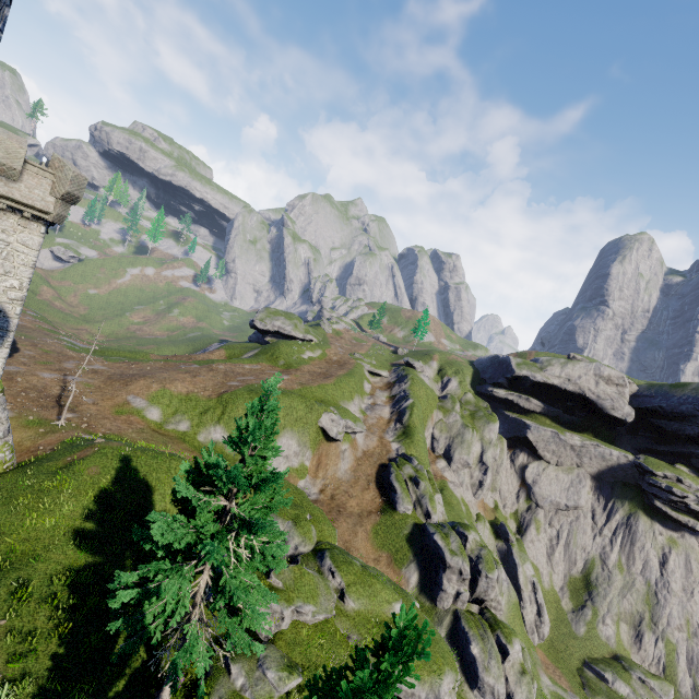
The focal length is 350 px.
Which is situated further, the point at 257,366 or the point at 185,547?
the point at 257,366

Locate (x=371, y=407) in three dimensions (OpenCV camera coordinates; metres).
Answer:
(3.34, 8.71, 52.12)

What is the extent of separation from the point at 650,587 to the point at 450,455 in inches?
1267

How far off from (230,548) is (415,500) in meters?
27.8

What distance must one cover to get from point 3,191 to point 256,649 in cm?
2446

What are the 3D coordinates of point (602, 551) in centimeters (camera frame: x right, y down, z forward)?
(3821, 3045, 5281)

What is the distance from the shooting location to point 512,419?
63438mm

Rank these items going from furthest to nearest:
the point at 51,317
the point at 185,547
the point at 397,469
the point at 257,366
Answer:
1. the point at 51,317
2. the point at 257,366
3. the point at 397,469
4. the point at 185,547

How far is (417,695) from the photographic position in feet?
56.7

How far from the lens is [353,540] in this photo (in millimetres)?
32375

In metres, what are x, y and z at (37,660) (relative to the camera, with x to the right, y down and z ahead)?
(-11.00, 10.96, 12.33)

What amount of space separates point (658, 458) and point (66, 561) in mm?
78381

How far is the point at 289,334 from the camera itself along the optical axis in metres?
65.4

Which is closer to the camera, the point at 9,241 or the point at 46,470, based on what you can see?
the point at 9,241

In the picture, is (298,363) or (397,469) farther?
(298,363)

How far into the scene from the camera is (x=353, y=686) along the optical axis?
5.02 metres

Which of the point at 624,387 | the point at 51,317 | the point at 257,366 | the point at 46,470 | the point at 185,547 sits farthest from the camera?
the point at 51,317

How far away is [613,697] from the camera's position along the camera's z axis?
1602 inches

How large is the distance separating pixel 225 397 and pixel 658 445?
69577 millimetres

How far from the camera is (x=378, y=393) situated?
186 ft

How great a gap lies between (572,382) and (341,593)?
187 ft

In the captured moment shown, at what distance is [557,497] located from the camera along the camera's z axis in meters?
56.0

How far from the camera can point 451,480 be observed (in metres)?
52.0
